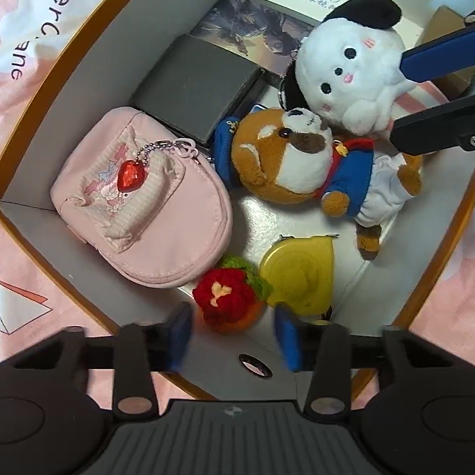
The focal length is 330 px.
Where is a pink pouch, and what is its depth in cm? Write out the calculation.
Position in the image: (164, 233)
Edge pixels: (103, 255), (194, 148)
Size in the image = √((194 − 103)² + (255 − 148)²) = 140 px
Physical size ≈ 8.3 cm
Depth = focal length × physical size / size in the image = 330 × 8.3 / 140 = 19.6 cm
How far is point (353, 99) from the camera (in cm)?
17.6
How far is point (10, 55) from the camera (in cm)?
24.1
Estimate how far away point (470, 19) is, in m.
0.097
